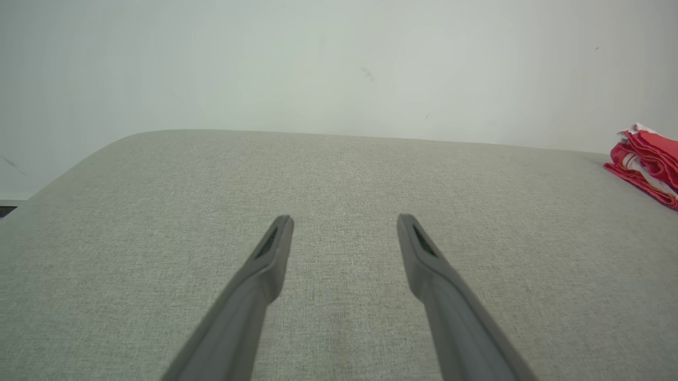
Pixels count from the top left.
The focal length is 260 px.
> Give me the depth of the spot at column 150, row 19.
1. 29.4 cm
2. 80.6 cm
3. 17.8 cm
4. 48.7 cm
4
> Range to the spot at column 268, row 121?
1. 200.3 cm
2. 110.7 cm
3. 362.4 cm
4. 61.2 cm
4
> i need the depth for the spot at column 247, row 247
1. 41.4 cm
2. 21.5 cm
2
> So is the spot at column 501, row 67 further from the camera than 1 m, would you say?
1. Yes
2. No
2
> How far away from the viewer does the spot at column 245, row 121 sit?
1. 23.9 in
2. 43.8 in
1
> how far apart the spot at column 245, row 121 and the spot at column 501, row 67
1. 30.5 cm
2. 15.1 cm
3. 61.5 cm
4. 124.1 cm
3
